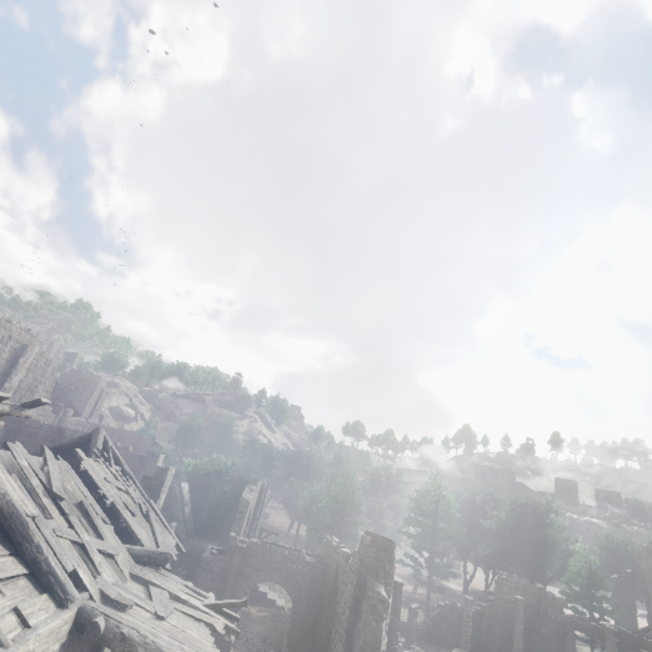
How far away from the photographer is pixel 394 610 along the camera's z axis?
781 inches

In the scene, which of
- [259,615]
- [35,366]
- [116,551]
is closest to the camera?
[116,551]

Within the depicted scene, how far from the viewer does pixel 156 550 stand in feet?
40.5

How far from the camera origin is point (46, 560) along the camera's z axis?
7999 millimetres

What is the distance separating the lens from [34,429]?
24.6 m

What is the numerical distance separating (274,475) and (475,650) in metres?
48.7

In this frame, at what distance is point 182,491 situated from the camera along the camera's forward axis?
3681 cm

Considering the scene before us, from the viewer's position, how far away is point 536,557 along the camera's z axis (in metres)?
47.9

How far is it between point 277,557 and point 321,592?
2.93 metres

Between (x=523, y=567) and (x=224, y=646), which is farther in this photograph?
(x=523, y=567)

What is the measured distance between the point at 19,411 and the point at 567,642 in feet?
110

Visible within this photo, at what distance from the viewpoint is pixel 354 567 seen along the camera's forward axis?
16389 millimetres

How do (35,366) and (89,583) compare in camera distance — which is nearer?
(89,583)

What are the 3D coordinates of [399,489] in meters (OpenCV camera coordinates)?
(11.07, 24.54, 62.12)

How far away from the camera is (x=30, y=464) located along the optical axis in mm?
10094

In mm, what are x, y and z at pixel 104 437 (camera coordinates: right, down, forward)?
(-9323, 4668, 17204)

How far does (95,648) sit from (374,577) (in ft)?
31.3

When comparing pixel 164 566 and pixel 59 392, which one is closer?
pixel 164 566

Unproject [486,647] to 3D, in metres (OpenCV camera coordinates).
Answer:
(10.79, 21.54, 28.22)

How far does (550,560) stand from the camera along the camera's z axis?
45.8 meters

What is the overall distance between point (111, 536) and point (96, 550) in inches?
63.3

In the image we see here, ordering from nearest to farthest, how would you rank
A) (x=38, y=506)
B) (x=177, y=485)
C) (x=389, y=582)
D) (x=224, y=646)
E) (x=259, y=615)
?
(x=38, y=506) → (x=389, y=582) → (x=224, y=646) → (x=259, y=615) → (x=177, y=485)

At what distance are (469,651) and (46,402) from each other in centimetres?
2777
